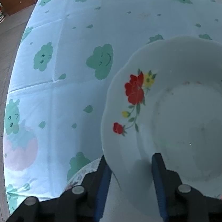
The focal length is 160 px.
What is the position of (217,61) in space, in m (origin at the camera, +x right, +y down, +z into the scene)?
(0.106, -0.052, 0.133)

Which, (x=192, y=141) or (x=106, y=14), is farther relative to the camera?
(x=106, y=14)

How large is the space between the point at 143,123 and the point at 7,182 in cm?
24.7

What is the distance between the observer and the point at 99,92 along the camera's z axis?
234 mm

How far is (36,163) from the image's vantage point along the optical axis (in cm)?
21.6

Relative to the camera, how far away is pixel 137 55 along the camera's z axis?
13.0cm

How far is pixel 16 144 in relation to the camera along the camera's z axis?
0.764 ft

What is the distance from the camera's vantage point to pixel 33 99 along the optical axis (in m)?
0.253

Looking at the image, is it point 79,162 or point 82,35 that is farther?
point 82,35

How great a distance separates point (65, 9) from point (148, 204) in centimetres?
41.1

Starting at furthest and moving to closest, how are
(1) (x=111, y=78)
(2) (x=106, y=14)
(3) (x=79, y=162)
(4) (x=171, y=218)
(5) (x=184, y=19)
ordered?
(2) (x=106, y=14), (5) (x=184, y=19), (1) (x=111, y=78), (3) (x=79, y=162), (4) (x=171, y=218)

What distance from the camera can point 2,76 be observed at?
1.452 metres

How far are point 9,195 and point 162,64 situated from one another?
0.294m

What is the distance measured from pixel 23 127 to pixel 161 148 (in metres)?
0.218

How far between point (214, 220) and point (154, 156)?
0.066 m

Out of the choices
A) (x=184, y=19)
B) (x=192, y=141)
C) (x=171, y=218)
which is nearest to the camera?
(x=171, y=218)

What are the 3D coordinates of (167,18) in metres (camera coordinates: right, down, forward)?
(0.103, -0.182, 0.266)

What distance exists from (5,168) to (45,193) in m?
0.092

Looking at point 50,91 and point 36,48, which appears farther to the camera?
point 36,48

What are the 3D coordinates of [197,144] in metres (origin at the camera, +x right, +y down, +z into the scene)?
(0.078, 0.031, 0.129)

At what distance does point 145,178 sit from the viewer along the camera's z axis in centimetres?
11.5

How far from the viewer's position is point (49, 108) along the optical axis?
0.792 feet

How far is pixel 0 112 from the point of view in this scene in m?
1.301
